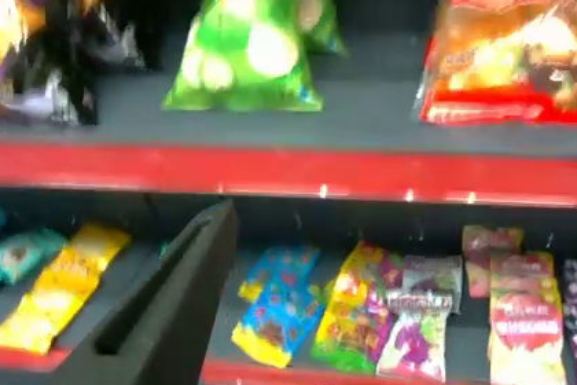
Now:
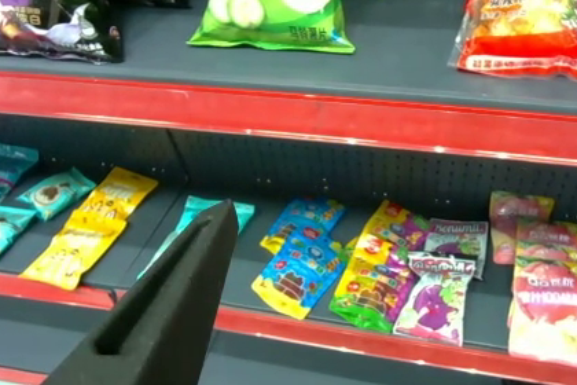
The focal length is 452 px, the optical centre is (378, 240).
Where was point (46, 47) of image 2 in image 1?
[19, 121]
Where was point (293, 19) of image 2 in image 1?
[262, 82]
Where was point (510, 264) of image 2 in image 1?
[486, 297]
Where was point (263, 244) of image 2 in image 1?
[241, 292]
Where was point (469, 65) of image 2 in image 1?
[430, 117]
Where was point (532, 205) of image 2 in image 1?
[502, 237]
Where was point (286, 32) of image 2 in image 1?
[255, 93]
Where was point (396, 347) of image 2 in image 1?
out of view
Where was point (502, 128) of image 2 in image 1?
[465, 174]
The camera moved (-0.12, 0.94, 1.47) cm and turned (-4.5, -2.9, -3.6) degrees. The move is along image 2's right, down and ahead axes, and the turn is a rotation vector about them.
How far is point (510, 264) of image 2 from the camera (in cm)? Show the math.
In image 1: (486, 297)
Lens distortion: small
Without the rotation = (486, 297) rotated by (4.5, 2.9, 3.6) degrees = (507, 269)
Shift in y = 269 - 264 = 5 px, too small to triangulate
Estimated depth ~ 77.4 cm
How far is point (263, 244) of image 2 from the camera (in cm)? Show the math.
In image 1: (241, 292)
Lens distortion: small
Without the rotation = (241, 292) rotated by (4.5, 2.9, 3.6) degrees = (264, 248)
Shift in y = 248 - 244 = 4 px, too small to triangulate
Estimated depth ~ 82.2 cm
